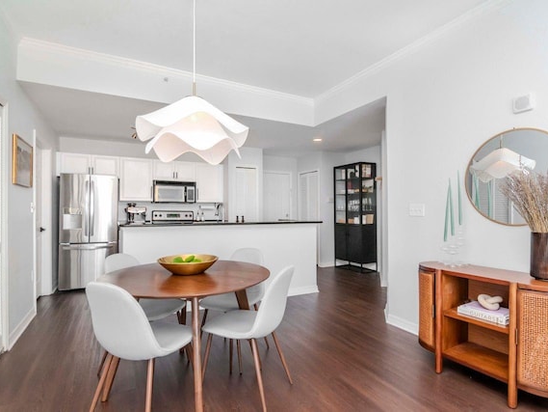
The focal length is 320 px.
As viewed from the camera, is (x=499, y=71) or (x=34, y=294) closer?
(x=499, y=71)

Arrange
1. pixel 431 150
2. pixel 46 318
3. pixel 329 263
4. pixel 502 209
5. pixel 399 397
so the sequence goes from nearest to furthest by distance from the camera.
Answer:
pixel 399 397, pixel 502 209, pixel 431 150, pixel 46 318, pixel 329 263

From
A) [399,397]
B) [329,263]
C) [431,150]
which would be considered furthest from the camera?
[329,263]

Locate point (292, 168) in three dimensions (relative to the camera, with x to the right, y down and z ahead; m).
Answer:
(0.41, -0.84, 7.21)

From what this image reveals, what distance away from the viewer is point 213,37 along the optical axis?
9.38ft

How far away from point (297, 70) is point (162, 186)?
3313 mm

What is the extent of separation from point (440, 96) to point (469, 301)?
1708 millimetres

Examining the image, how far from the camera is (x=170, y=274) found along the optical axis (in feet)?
7.39

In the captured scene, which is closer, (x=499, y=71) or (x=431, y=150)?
(x=499, y=71)

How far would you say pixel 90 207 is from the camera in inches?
189

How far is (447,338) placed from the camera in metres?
2.35

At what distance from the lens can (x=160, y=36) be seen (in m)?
2.85

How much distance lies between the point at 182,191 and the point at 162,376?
4.00 meters

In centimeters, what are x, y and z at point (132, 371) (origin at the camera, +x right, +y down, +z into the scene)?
(-101, 118, 230)

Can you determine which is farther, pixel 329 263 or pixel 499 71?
pixel 329 263

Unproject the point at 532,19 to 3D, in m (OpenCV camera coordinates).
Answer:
(1.77, -1.27, 2.21)

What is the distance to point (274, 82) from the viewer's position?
3848mm

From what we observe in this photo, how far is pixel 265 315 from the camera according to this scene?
1.85m

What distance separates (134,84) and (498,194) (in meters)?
3.46

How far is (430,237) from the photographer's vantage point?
2.89 meters

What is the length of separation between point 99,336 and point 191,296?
509 mm

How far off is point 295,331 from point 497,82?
8.61ft

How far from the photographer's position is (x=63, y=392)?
2.02m
